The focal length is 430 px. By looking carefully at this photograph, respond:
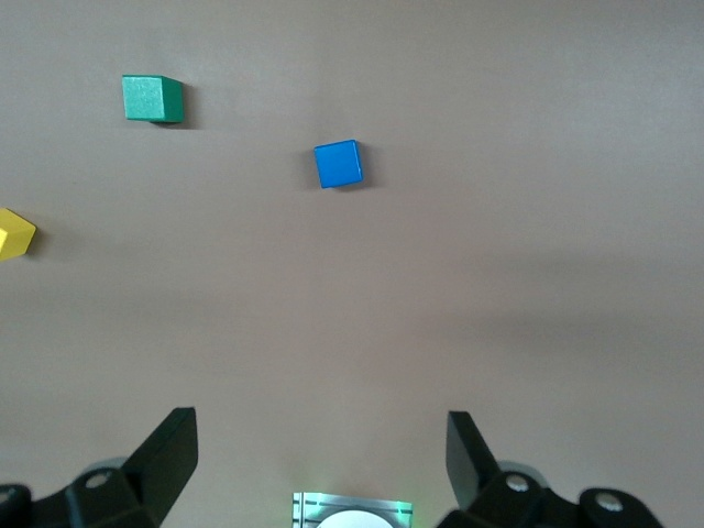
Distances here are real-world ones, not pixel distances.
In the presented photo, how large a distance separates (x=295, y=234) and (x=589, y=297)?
40.9cm

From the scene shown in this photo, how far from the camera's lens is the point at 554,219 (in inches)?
21.71

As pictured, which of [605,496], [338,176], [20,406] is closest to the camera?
[605,496]

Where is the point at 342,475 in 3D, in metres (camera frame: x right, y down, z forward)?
(-0.020, 0.336, 0.678)

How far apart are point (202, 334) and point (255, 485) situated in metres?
0.275

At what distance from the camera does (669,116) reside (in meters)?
0.511

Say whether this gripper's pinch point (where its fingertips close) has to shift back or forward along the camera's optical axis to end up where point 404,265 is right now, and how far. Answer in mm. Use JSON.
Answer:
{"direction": "forward", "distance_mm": 416}

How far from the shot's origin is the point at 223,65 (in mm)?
524

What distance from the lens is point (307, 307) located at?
0.604 m

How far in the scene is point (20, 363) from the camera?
25.83 inches

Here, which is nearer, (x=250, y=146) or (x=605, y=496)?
(x=605, y=496)

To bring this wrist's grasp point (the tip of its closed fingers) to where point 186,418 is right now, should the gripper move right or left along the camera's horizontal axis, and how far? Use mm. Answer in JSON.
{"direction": "left", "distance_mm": 45}

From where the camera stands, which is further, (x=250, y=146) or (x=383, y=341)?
(x=383, y=341)

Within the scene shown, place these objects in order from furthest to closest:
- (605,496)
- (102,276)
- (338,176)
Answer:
1. (102,276)
2. (338,176)
3. (605,496)

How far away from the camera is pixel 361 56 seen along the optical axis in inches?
20.20

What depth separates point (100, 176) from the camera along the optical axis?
1.870ft

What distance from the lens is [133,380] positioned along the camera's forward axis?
0.653 meters

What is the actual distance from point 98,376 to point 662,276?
0.829m

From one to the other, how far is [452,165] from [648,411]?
0.464 m

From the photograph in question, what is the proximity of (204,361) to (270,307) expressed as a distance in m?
0.138

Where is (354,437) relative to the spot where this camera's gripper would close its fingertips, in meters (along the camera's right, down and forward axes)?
(0.011, 0.206, 0.493)

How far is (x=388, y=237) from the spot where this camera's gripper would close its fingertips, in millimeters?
422

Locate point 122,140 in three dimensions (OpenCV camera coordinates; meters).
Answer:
(-0.305, -0.165, 0.555)

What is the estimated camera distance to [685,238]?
1.798 feet

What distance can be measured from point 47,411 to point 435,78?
0.768m

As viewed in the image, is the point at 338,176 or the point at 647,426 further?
the point at 647,426

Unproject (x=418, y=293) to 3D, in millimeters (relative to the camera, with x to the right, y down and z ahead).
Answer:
(88, 38, 589)
